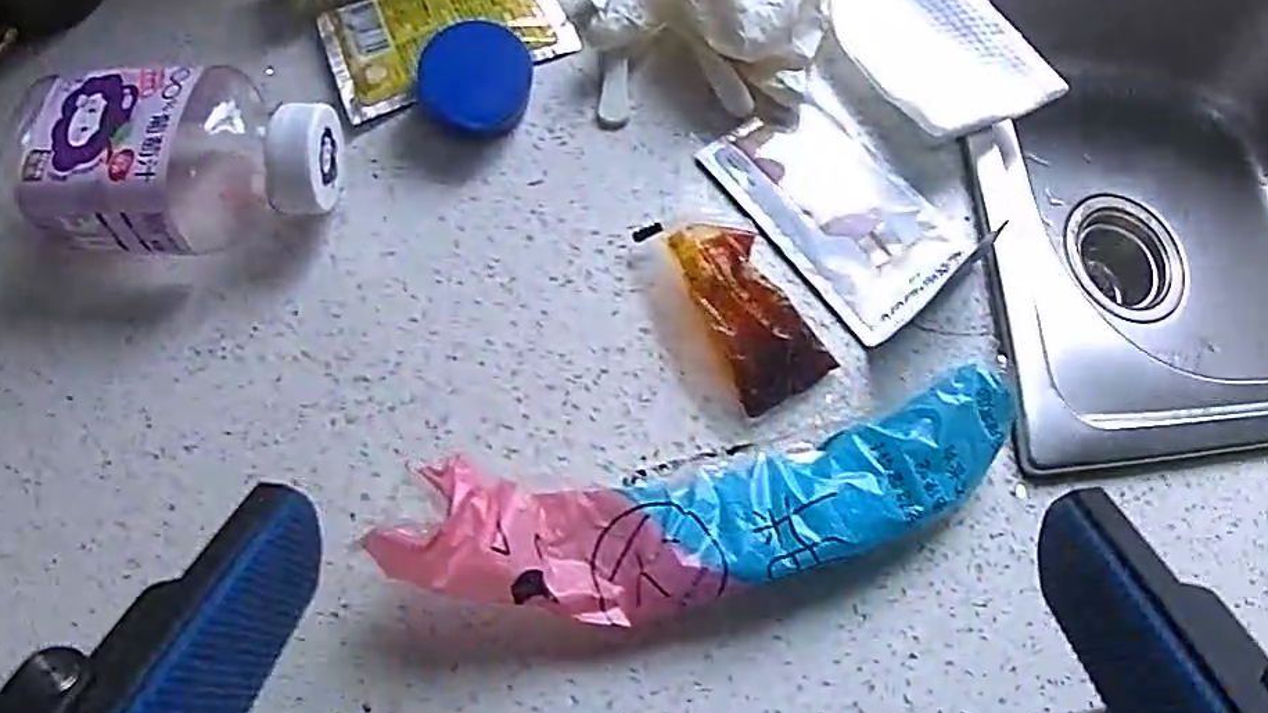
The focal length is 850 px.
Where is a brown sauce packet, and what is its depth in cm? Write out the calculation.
Pixel: (751, 319)
Endpoints: (688, 225), (795, 395)
Size in the image = sqrt((795 - 688)^2 + (395 - 225)^2) = 201 px
True size: about 6.7 cm
Depth = focal length * true size / size in the image = 850 * 6.7 / 201 = 28.3 cm
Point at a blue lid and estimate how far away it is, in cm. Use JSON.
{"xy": [476, 74], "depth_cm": 30.2}
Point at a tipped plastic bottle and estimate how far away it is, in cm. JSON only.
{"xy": [158, 158], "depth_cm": 24.1}
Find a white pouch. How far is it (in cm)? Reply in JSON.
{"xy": [843, 206], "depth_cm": 30.7}
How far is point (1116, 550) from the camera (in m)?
0.087
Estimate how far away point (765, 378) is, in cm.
26.5
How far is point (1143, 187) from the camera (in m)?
0.573
